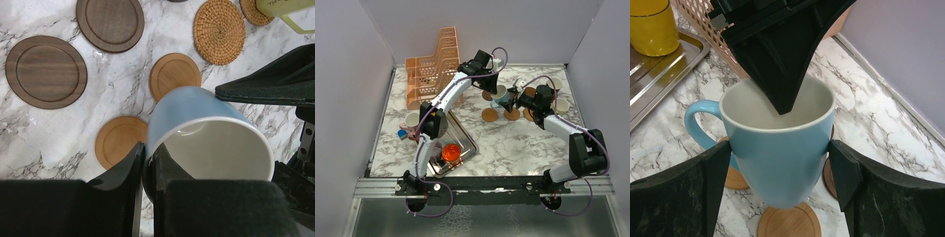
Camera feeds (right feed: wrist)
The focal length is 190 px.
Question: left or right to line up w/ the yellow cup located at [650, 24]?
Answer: I'd say left.

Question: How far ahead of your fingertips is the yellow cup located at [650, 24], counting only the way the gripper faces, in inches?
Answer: About 9.6 inches.

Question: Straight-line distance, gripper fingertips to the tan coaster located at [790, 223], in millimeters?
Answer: The gap is 175 millimeters.

